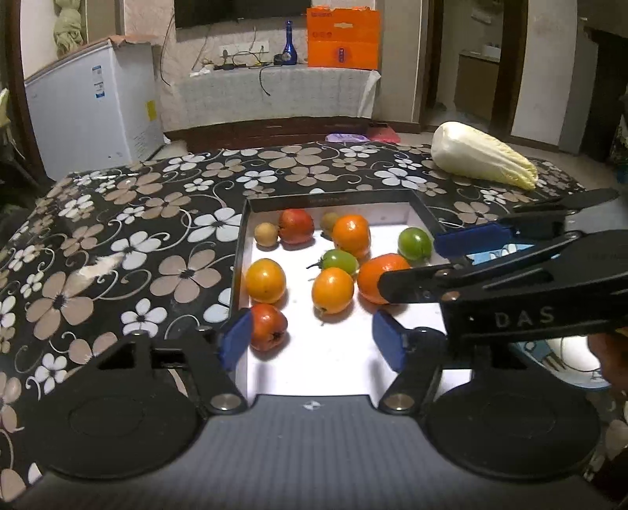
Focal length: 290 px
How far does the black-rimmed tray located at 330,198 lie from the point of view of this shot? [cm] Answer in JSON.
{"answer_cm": 28.7}
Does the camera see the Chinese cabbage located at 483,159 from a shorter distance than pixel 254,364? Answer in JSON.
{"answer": false}
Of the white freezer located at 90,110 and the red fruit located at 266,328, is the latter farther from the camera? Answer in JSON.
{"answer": false}
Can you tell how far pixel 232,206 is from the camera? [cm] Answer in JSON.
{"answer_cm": 34.6}
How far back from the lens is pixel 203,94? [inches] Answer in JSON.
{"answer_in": 57.2}
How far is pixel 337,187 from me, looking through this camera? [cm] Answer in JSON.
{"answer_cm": 38.6}
